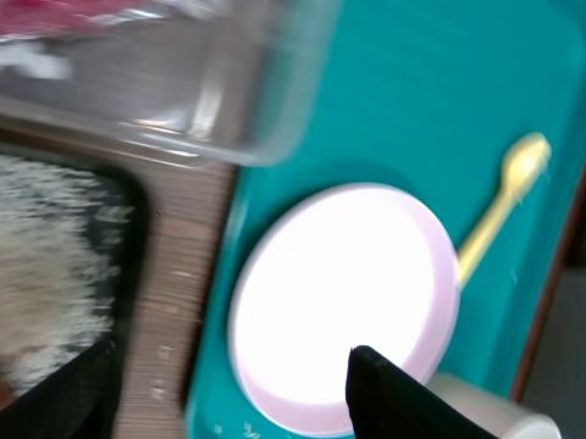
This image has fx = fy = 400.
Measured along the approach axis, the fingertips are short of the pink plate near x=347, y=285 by 17.4 cm.
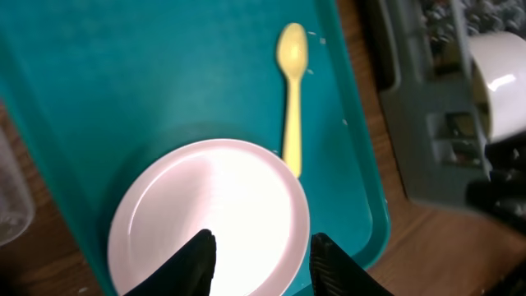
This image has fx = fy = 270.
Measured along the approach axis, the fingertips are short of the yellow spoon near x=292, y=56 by 21.3 cm.
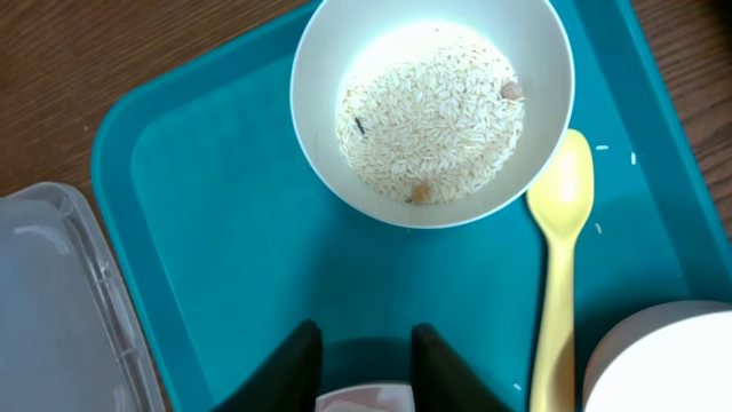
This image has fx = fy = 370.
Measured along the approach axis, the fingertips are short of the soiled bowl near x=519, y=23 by 11.4 cm.
